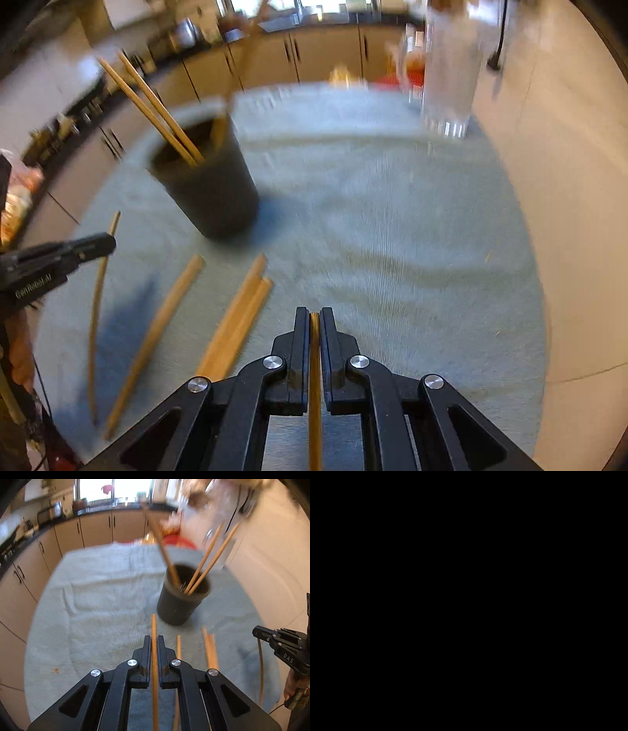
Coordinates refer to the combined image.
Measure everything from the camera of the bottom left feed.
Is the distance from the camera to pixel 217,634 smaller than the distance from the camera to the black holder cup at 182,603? No
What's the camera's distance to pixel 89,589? 10.5 inches
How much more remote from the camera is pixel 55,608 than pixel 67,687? 3.4 inches
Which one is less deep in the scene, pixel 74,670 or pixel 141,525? Pixel 74,670
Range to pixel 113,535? 44.0 inches
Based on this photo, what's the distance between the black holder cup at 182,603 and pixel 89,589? 8.9 inches
